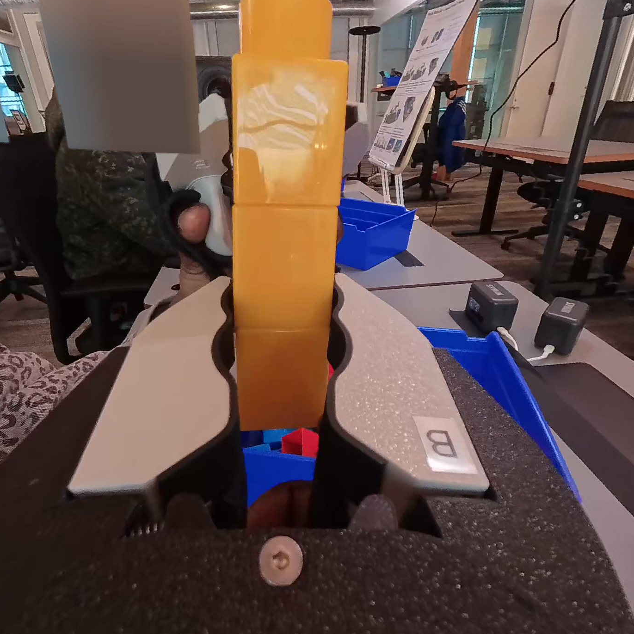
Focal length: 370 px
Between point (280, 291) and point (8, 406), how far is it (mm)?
Around 280 mm
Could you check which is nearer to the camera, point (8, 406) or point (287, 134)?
Point (287, 134)
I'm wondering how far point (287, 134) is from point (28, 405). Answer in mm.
Around 300 mm
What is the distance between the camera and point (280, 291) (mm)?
Around 114 mm
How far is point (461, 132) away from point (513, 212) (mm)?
Around 1111 mm
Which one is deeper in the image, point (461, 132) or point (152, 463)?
Point (461, 132)
